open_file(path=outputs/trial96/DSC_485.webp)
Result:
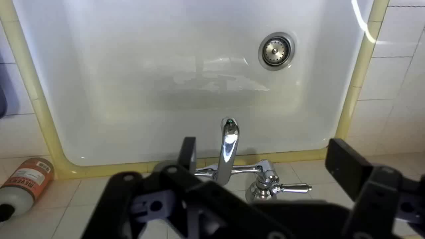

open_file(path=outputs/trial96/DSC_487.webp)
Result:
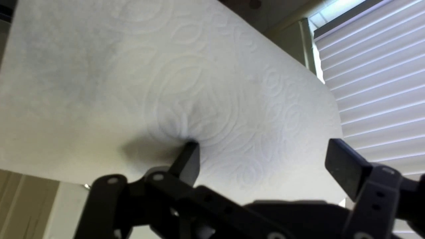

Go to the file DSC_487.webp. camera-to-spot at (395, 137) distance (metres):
0.32
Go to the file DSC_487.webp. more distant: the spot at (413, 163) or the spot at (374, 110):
spot at (374, 110)
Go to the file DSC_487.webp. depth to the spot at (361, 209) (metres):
0.08
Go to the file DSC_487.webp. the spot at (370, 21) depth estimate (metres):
0.38
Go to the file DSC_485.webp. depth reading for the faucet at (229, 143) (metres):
0.39
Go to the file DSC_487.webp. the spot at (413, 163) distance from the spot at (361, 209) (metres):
0.29
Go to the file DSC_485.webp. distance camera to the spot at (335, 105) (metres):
0.61
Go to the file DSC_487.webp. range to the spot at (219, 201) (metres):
0.09
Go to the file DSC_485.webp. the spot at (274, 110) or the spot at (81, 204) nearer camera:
spot at (81, 204)
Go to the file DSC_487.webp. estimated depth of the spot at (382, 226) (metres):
0.07
